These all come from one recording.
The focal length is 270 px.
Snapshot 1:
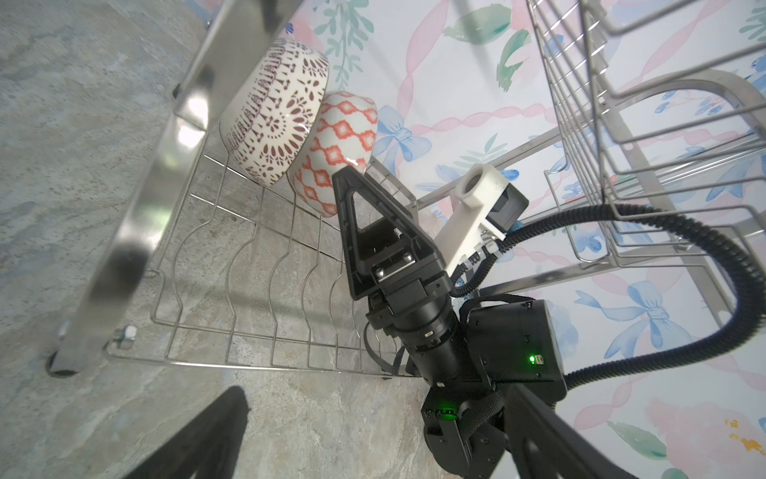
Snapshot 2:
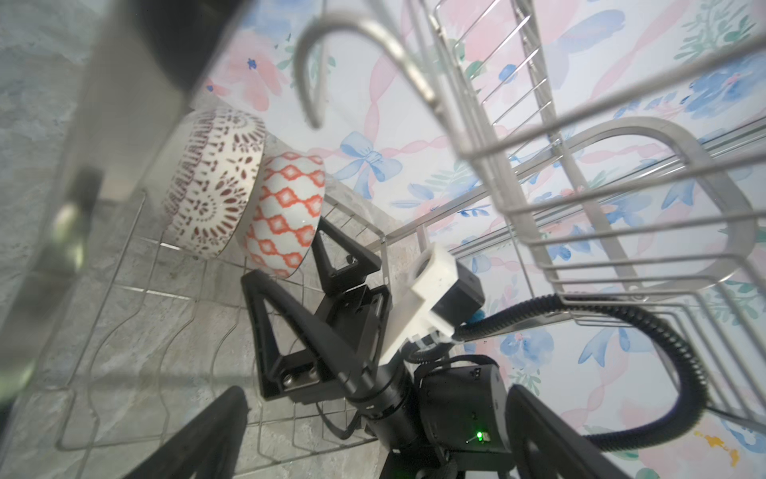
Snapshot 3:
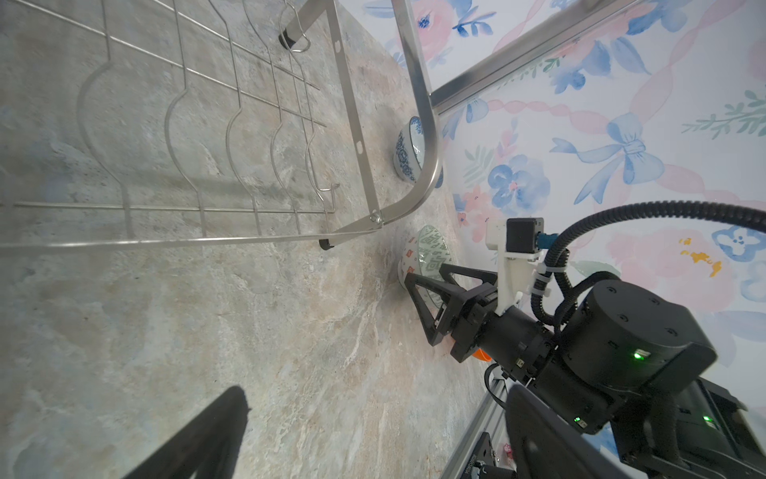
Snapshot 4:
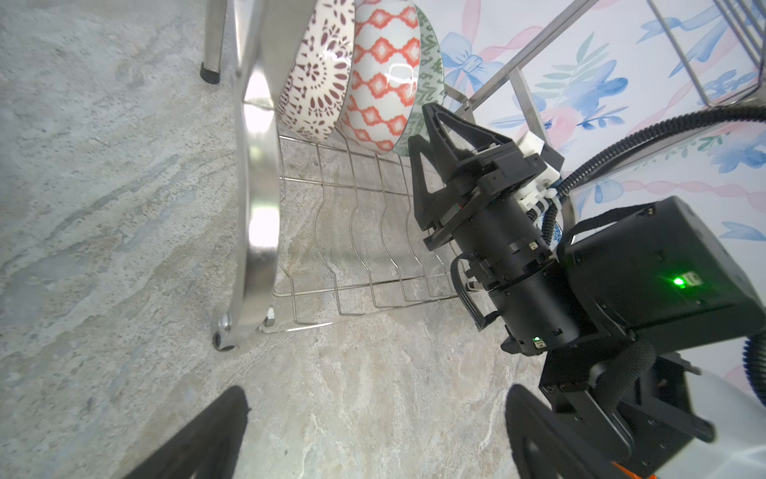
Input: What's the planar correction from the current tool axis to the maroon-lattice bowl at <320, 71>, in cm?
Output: left by 3.3 and up by 10.4
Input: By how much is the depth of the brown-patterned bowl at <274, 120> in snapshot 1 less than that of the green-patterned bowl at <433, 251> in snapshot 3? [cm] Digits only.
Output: 26.2
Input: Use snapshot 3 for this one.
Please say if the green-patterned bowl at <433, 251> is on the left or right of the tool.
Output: right
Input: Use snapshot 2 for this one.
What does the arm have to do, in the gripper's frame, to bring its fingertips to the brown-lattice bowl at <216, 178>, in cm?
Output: left by 9.1, up by 5.1 and forward by 9.5
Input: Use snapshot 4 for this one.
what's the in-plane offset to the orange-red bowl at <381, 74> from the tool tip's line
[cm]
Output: right by 0.6 and up by 10.3
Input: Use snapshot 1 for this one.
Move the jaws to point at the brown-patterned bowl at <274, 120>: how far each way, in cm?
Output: left by 6.6 and up by 7.7
